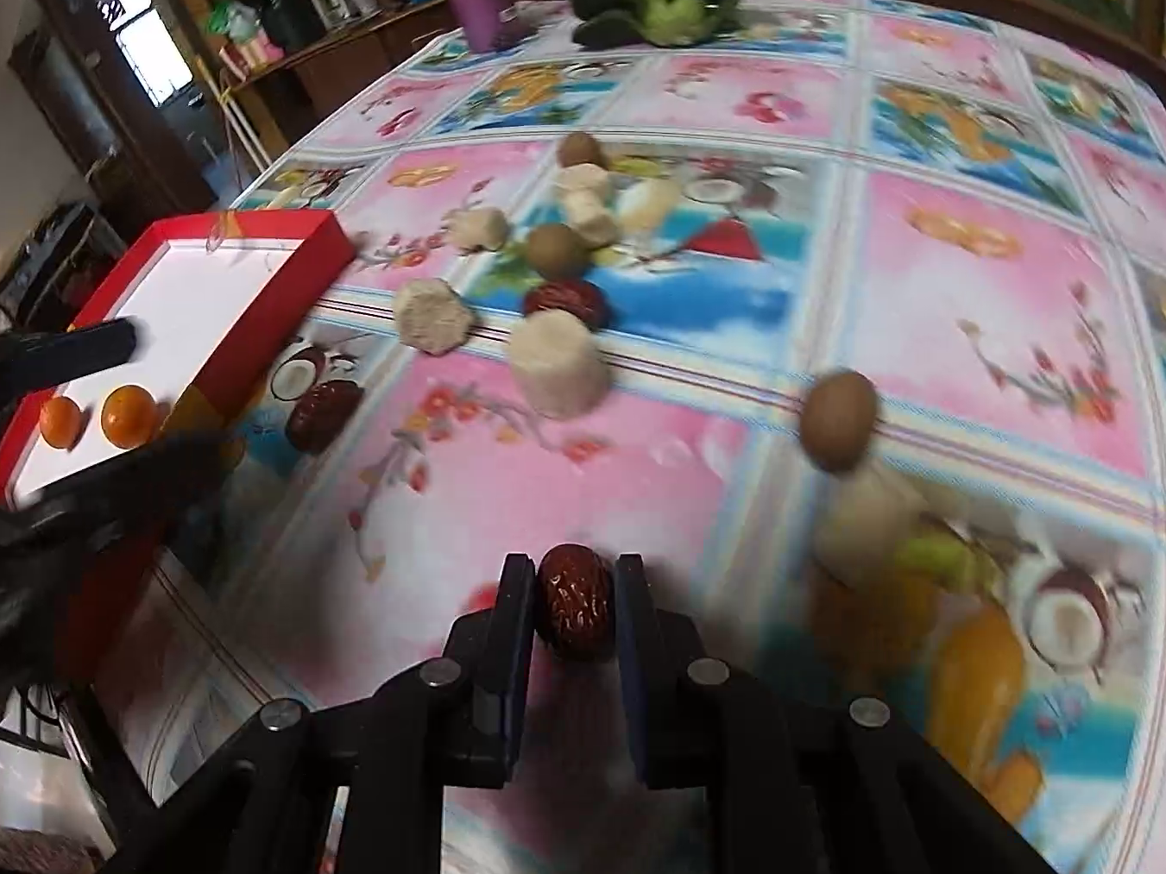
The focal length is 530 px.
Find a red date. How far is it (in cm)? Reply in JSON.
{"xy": [574, 612], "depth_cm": 10.9}
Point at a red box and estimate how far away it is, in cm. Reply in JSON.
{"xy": [233, 279], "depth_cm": 26.9}
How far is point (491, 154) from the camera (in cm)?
27.3
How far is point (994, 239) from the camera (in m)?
0.157
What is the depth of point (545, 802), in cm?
10.1
